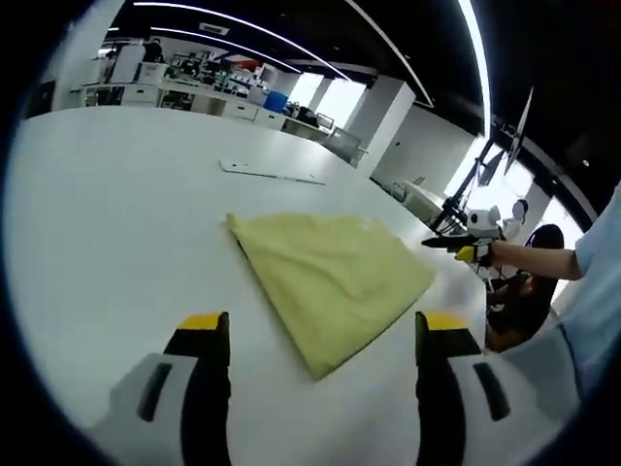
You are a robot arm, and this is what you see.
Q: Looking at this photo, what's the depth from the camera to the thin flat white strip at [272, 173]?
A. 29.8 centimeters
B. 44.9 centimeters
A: B
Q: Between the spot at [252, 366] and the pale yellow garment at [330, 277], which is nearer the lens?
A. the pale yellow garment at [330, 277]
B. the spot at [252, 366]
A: B
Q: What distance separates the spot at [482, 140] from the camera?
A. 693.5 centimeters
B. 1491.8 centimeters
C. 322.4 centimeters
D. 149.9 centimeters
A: C
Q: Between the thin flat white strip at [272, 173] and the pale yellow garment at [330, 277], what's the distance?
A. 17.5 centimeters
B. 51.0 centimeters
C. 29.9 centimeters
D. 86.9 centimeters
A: C
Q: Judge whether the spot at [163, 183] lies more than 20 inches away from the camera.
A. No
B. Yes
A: A
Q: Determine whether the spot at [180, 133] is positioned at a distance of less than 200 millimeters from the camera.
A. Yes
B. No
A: B
